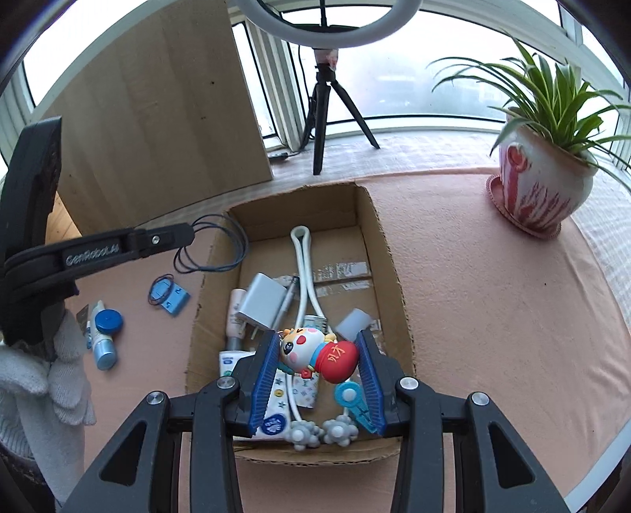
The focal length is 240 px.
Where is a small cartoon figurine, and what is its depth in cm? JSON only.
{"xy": [316, 351], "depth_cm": 11.2}
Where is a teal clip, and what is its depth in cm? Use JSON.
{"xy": [353, 403], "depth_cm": 16.4}
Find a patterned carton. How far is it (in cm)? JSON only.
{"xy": [276, 399], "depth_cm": 17.2}
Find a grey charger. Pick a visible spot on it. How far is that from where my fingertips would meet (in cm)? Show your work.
Where the fingertips would meet: pixel (318, 340), depth ≈ 12.9 cm
Grey charger: pixel (260, 302), depth ≈ 23.0 cm
Ahead = object depth − fingertip depth = 23.0 − 12.9 = 10.1 cm
Right of the fingertips ≈ -5.5 cm
Down from the fingertips ≈ -0.9 cm
Straight-line distance = √(ahead² + right² + down²) = √(10.1² + (-5.5)² + (-0.9)²) = 11.5 cm
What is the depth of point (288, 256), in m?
0.293
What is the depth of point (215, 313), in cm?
22.4
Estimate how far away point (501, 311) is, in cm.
20.7
